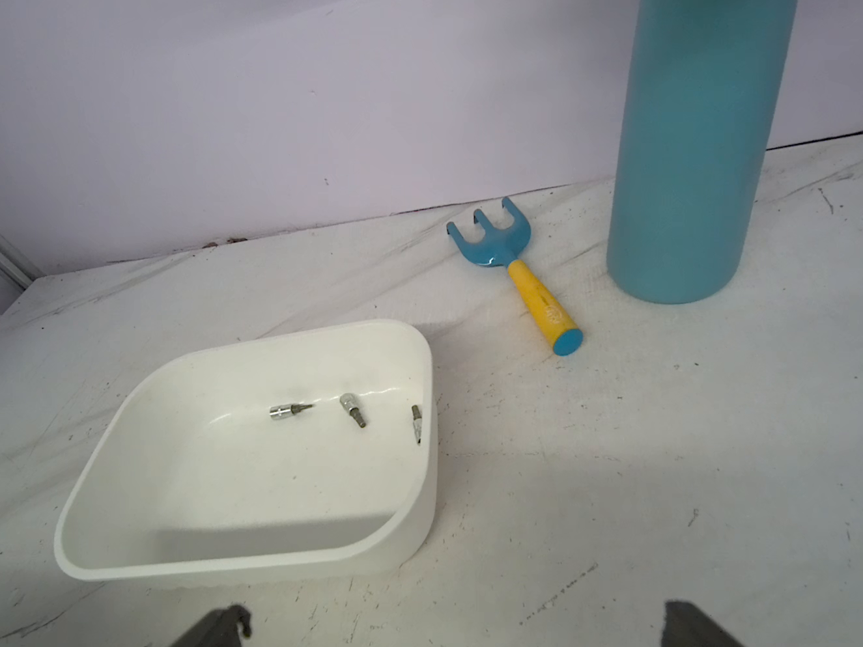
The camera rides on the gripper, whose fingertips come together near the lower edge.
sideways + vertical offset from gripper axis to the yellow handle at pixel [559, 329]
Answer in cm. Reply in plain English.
Move the gripper 8.3 cm right and 2.9 cm down.

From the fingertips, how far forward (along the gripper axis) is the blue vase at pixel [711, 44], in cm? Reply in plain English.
That'd be 21.7 cm.

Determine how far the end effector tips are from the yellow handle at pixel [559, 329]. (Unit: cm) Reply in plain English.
Around 26.6 cm, I'd say.

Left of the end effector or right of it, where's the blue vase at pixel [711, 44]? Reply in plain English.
Confirmed: right.

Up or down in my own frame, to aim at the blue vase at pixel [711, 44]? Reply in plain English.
Up in the wrist-cam view.

